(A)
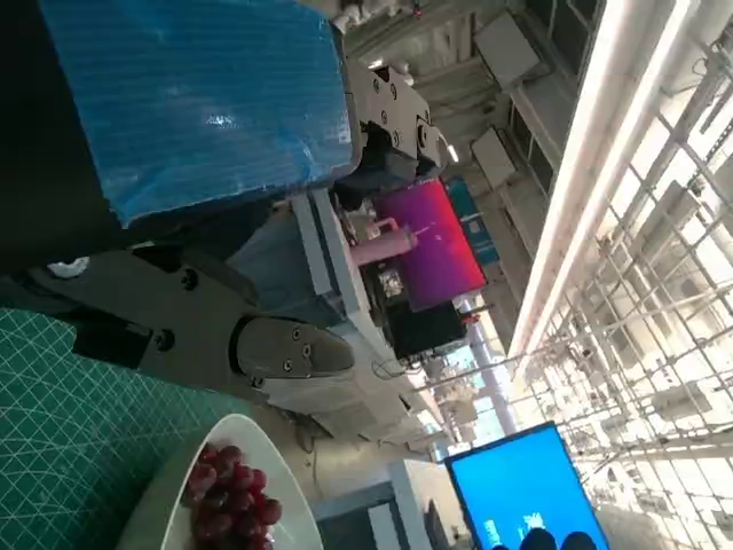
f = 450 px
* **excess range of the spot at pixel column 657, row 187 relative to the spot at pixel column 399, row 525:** 2.14 m.
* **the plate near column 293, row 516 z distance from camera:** 0.41 m.
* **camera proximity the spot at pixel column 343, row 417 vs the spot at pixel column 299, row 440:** The spot at pixel column 299, row 440.
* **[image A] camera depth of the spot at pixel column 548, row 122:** 3.90 m.
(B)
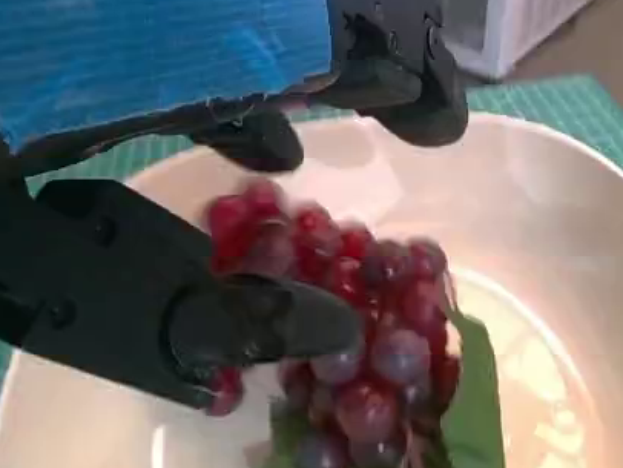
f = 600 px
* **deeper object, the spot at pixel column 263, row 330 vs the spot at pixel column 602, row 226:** The spot at pixel column 602, row 226.
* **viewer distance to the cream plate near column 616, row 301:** 0.23 m.
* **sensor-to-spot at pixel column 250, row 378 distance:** 0.24 m.
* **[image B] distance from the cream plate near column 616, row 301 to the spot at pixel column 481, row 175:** 0.08 m.
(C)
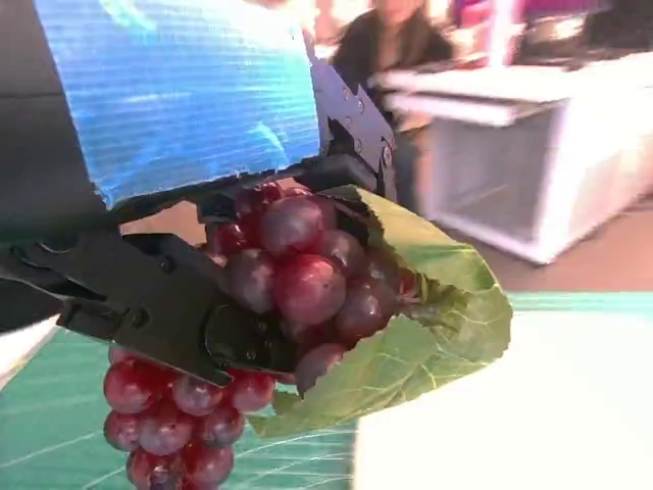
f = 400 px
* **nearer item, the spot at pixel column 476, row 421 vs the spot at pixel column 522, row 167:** The spot at pixel column 476, row 421.
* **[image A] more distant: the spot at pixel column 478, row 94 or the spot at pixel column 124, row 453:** The spot at pixel column 478, row 94.
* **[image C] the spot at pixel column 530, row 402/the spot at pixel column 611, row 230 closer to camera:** The spot at pixel column 530, row 402.
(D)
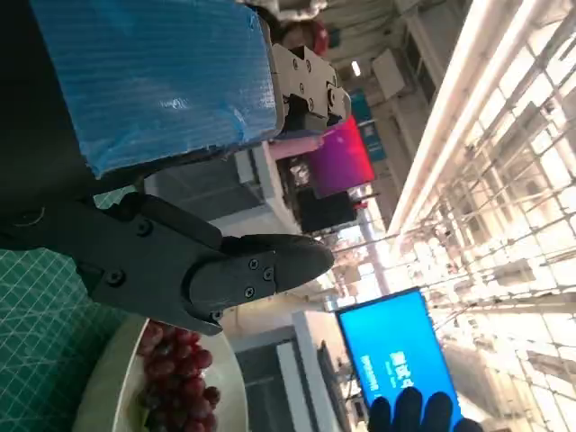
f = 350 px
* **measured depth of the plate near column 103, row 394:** 0.23 m.
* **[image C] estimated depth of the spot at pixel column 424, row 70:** 1.61 m.
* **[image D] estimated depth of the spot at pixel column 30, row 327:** 0.24 m.
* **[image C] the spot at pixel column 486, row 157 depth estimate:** 1.94 m.
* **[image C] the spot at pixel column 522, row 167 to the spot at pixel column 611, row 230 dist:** 0.73 m.
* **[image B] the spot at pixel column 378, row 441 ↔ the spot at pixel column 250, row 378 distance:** 0.08 m.
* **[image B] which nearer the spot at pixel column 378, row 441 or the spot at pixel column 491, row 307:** The spot at pixel column 378, row 441.
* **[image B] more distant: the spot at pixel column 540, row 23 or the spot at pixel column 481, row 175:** The spot at pixel column 540, row 23.
